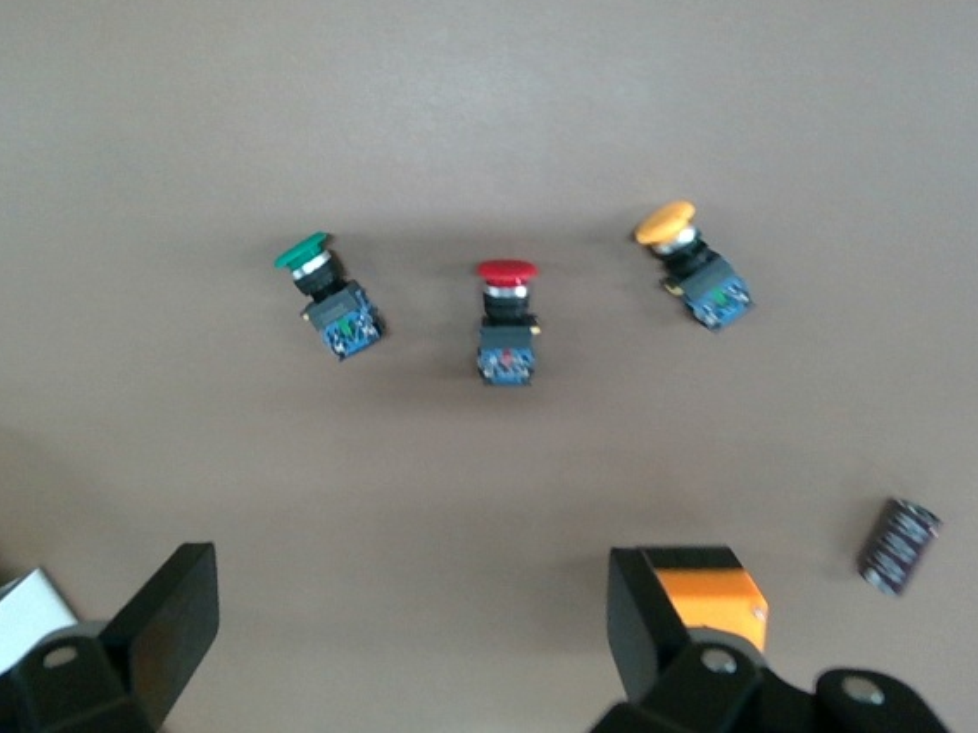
**Question:** Does the green button at (328, 294) lie closer than 46 centimeters to the tips of the claw? Reply YES or NO.
**Answer:** YES

**Question:** Does the small black cylinder at (901, 544) lie closer than 20 centimeters to the tips of the claw? Reply YES or NO.
**Answer:** NO

**Question:** Does the orange box at (709, 587) lie closer than 60 centimeters to the tips of the claw? Reply YES or NO.
**Answer:** YES

